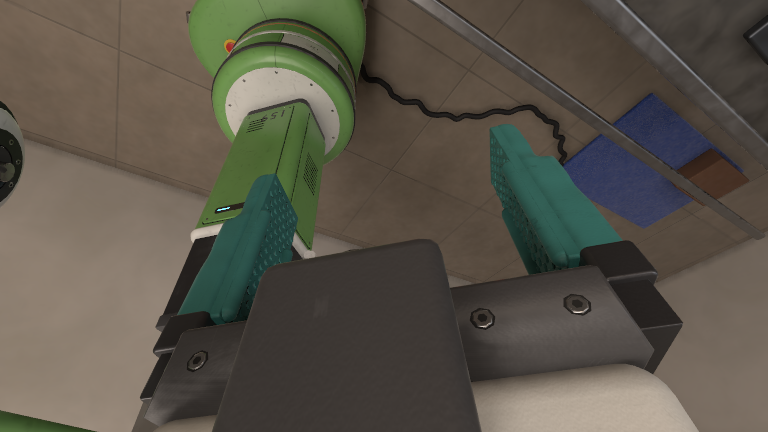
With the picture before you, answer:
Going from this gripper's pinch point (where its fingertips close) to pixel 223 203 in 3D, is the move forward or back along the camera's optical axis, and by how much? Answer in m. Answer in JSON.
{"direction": "forward", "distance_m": 0.518}

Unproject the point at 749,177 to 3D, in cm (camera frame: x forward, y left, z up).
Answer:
(188.6, -201.7, 21.2)

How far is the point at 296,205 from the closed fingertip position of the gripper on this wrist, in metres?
0.564

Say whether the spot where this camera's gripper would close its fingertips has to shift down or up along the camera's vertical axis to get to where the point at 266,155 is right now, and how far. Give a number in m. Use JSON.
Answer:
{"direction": "up", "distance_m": 0.115}

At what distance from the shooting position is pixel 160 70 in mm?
1343

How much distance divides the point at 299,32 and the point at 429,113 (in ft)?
2.362

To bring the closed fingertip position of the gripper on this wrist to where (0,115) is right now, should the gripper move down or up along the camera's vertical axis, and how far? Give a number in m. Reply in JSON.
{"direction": "up", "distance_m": 0.061}

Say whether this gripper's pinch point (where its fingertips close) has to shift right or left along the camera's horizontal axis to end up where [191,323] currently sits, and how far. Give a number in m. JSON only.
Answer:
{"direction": "left", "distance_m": 0.053}

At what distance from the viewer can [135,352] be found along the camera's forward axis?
1.292 metres

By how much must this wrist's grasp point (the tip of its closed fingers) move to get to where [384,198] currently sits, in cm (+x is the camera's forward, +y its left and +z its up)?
(175.3, -0.2, 8.0)

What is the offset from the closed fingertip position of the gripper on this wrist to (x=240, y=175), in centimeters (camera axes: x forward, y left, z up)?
(56.8, 30.5, 6.8)

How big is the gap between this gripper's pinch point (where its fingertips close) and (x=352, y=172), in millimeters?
1626

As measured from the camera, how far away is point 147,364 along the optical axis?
1.289 meters

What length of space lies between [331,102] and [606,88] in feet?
4.079

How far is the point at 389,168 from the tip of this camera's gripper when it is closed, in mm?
1610

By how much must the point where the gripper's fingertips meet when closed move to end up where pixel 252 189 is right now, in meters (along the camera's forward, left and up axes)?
(-0.012, 0.057, -0.007)

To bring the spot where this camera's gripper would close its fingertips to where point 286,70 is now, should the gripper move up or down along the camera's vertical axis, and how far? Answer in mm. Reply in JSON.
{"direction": "up", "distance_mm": 346}

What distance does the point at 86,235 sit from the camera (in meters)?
1.443

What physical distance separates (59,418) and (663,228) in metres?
3.094

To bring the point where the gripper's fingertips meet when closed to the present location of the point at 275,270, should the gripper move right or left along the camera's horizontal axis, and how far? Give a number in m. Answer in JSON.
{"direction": "left", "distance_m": 0.019}
